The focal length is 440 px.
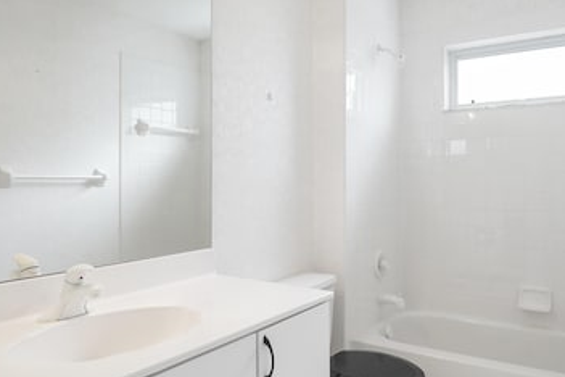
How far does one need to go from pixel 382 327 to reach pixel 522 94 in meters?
1.64

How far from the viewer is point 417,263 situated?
2.89m

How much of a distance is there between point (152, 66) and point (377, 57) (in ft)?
4.92

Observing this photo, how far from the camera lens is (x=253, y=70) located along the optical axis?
199 centimetres

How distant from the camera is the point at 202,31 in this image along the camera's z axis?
68.7 inches

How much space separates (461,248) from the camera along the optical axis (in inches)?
107

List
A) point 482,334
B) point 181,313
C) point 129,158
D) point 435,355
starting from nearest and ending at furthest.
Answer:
point 181,313 < point 129,158 < point 435,355 < point 482,334

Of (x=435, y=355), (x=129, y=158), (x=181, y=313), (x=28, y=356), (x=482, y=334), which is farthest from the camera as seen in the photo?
(x=482, y=334)

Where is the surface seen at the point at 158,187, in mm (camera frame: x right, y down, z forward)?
(-437, -4, 1627)

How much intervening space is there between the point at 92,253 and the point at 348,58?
1.58 metres

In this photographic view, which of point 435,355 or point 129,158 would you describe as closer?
point 129,158

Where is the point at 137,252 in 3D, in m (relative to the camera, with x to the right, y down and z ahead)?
(-0.48, 0.21, 1.54)

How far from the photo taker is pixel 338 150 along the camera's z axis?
230cm

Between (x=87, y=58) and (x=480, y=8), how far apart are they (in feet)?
7.56

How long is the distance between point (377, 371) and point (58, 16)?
1739mm

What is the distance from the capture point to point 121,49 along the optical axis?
151cm

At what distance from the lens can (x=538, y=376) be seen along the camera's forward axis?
6.14 feet

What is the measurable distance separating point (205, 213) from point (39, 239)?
612 millimetres

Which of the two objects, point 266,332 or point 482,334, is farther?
point 482,334

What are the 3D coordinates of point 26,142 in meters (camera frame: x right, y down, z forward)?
(-0.70, -0.13, 1.28)

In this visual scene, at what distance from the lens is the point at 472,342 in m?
2.62

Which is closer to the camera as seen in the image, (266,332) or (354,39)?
(266,332)

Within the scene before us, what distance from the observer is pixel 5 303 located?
3.98 feet
